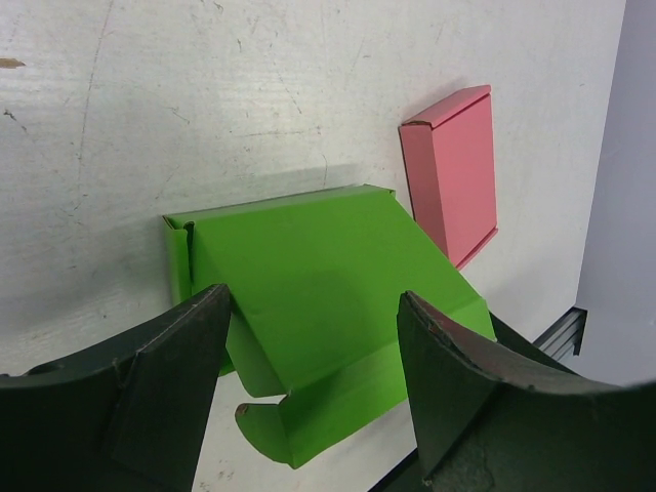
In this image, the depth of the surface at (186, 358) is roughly 10.5 cm.
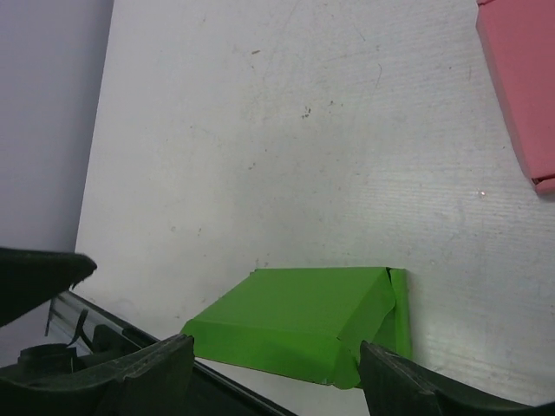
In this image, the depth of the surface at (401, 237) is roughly 24.8 cm.
